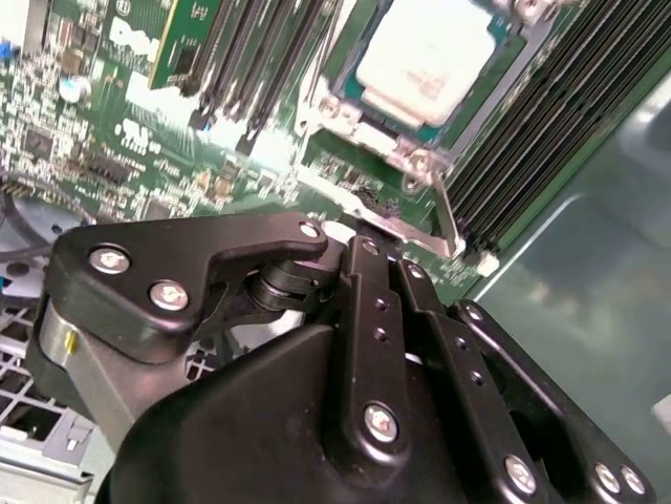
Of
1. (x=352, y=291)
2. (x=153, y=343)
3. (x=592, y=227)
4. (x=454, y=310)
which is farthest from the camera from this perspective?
(x=592, y=227)

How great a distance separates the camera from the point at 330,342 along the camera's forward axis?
8.5cm

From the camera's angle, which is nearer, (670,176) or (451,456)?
(451,456)

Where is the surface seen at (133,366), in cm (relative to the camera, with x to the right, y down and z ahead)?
(-3.3, 1.9, 6.9)

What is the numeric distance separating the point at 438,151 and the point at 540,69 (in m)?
0.05

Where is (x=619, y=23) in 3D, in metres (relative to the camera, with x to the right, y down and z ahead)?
(0.110, -0.087, 0.158)

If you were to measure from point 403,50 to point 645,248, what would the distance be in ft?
0.37

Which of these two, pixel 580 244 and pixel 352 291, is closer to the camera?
pixel 352 291

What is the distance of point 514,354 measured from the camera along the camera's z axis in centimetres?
10.7

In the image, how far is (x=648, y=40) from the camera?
0.16 m

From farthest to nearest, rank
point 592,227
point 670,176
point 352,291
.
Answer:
1. point 592,227
2. point 670,176
3. point 352,291

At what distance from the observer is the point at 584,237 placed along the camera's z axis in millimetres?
174

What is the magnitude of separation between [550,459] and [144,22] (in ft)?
0.64

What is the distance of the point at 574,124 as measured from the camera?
7.01 inches

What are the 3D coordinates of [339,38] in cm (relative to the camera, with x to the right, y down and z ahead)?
(0.2, -8.2, 16.1)

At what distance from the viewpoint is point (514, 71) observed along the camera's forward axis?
0.17m

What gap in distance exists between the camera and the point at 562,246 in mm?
184

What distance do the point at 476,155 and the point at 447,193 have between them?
2.1 cm

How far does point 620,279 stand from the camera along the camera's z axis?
5.94 inches

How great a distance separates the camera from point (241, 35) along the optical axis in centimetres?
15.9

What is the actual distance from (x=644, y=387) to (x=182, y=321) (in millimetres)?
137

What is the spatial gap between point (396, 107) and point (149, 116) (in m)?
0.11

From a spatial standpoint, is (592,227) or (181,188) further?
(181,188)
